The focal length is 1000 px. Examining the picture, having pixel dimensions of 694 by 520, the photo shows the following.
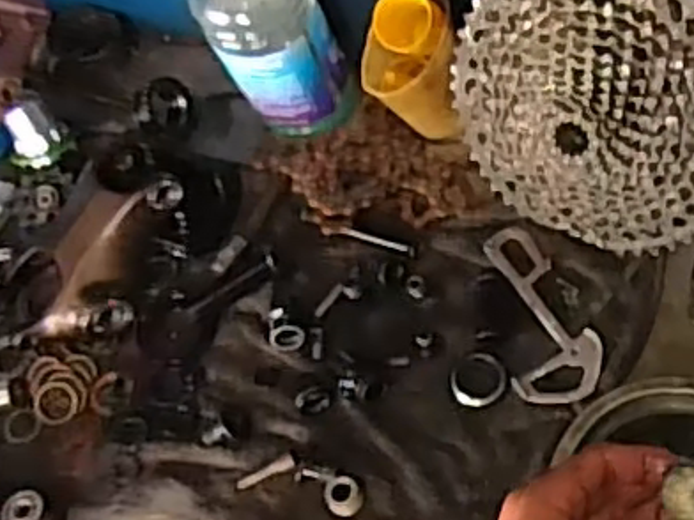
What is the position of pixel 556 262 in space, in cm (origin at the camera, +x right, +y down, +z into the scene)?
(13.7, 0.2, 64.5)

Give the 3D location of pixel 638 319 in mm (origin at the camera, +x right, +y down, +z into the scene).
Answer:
(186, 39, 619)

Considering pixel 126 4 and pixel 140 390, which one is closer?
pixel 140 390

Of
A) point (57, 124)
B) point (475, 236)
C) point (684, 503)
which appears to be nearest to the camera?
point (684, 503)

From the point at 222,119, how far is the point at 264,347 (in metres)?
0.200

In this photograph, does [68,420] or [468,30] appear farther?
[68,420]

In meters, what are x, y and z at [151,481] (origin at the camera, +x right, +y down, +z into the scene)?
(-0.110, 0.133, 0.653)

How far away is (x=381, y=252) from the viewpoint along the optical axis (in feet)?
2.264

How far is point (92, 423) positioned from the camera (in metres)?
0.687

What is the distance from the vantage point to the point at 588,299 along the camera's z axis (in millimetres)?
632

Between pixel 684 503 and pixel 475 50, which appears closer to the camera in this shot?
pixel 684 503

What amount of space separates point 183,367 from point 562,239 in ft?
0.843

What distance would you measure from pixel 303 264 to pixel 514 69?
20.1cm

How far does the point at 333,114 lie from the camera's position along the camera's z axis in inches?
28.88

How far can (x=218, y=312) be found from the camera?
69.7 centimetres

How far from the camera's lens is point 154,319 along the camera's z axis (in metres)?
0.699

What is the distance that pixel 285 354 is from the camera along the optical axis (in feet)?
2.186

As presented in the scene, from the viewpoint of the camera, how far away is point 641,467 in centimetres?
47.3

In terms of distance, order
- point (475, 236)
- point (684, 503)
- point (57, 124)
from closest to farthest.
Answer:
point (684, 503) → point (475, 236) → point (57, 124)

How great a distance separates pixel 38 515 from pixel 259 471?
122 millimetres

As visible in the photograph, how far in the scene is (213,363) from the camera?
0.685 m

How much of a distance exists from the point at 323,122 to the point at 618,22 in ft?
0.840

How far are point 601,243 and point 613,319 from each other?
5.2 cm
